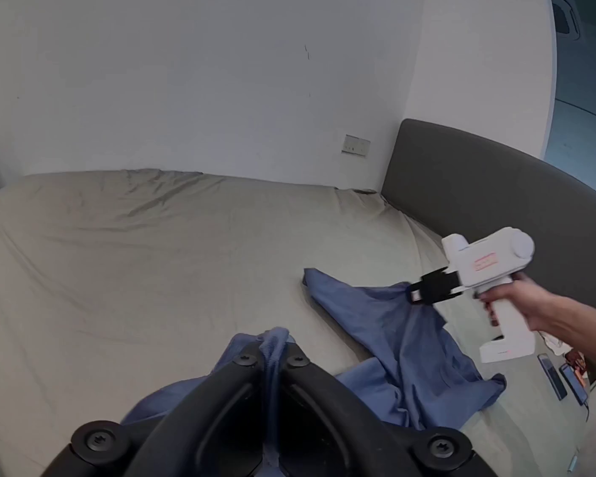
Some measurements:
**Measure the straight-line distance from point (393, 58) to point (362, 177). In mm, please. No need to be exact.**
738 millimeters.

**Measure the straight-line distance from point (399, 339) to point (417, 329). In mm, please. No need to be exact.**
44 millimeters.

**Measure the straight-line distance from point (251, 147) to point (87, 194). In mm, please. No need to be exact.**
719 millimeters.

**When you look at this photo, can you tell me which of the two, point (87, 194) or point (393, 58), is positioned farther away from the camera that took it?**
Point (393, 58).

